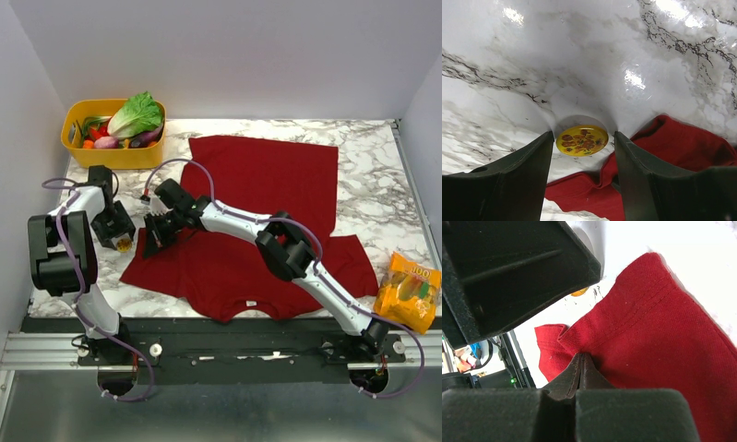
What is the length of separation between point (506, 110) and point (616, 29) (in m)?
0.094

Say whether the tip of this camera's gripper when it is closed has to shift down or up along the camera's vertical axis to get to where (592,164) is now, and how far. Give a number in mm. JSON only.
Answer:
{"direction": "down", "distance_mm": 34}

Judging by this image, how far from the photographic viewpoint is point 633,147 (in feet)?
0.346

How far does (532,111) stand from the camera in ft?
0.440

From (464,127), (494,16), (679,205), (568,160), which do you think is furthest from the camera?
(568,160)

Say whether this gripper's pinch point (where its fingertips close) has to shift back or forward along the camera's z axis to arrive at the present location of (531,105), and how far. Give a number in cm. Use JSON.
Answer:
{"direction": "back", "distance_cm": 1.9}

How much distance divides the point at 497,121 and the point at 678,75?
0.446 ft

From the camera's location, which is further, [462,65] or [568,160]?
[568,160]

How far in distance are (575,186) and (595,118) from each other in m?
0.103

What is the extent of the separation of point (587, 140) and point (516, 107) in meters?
0.062

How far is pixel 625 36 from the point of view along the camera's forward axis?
0.101m

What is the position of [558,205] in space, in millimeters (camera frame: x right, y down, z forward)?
(-43, 123, 237)

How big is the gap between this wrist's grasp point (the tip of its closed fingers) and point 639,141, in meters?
0.048

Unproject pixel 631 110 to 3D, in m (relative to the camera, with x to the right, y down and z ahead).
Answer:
(0.031, -0.001, 0.137)

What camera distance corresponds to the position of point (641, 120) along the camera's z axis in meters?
0.144

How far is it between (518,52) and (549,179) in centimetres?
14.5

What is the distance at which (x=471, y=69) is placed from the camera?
11.0cm

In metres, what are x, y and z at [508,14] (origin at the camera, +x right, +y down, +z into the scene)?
(-0.042, -0.050, 0.091)

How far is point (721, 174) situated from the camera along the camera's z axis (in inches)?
1.28

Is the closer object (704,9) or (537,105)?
(704,9)

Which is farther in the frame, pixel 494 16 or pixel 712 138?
pixel 712 138

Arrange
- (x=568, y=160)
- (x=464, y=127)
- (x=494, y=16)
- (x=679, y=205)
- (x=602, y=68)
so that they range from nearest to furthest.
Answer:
(x=679, y=205) < (x=494, y=16) < (x=602, y=68) < (x=464, y=127) < (x=568, y=160)

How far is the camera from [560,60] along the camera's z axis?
10.9cm

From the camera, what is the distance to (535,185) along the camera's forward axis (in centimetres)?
10.3

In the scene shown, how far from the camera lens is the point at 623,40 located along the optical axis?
0.102 m

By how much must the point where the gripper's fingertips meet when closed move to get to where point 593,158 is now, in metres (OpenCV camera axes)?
(0.009, 0.026, 0.026)

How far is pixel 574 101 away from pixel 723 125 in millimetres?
127
